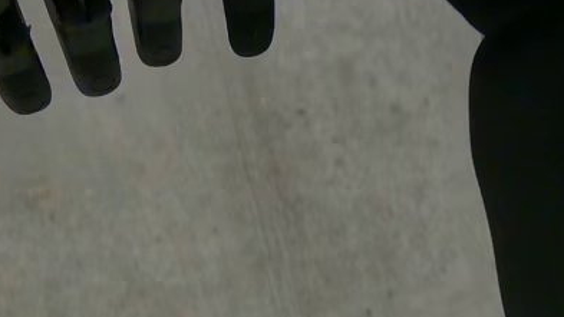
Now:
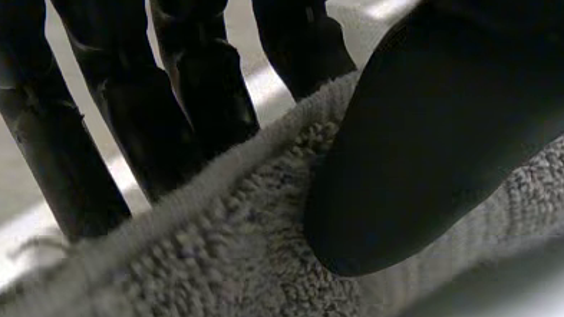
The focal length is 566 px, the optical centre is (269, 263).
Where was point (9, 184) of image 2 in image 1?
out of view
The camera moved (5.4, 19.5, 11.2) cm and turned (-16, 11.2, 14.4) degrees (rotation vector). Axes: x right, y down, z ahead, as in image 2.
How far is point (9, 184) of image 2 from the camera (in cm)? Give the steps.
Same point in image 1: out of view, so can't triangulate
Estimated depth ≈ 59.5 cm
